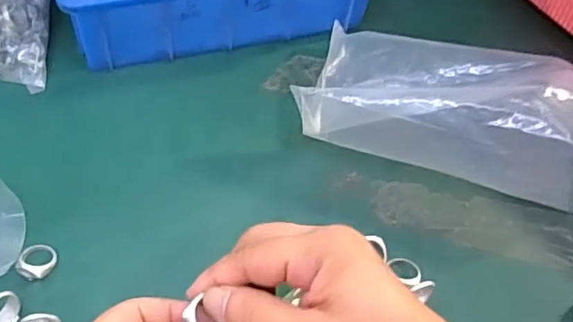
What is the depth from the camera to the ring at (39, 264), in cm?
34.2
